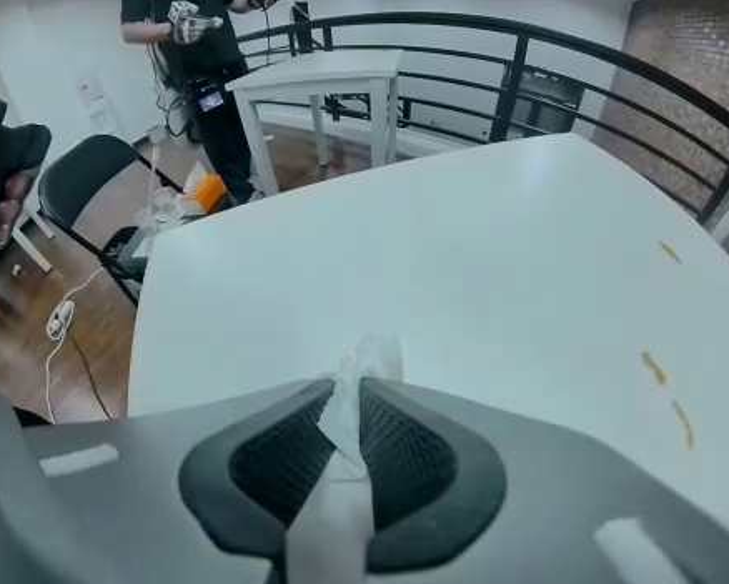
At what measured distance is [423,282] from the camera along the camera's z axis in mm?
150

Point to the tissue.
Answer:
(353, 390)

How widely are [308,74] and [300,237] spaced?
29.96 inches

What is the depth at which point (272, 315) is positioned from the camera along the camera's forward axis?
14.0 cm

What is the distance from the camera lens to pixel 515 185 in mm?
203

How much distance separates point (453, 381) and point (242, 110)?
3.302 ft

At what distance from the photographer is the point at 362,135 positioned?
182.8 cm

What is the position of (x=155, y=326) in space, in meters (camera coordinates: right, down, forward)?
(-0.134, 0.028, 0.135)

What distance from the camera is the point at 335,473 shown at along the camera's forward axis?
4.18 inches

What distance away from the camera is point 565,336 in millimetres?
124

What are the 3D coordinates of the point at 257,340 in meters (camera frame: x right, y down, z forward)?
(-0.059, 0.028, 0.132)

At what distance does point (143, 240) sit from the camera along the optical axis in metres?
0.657

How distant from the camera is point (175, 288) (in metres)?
0.151

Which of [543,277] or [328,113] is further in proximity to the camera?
[328,113]

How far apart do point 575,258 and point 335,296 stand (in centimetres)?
17.3

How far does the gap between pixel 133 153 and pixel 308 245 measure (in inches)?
40.78

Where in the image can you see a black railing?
(573, 57)

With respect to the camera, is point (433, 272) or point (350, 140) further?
point (350, 140)
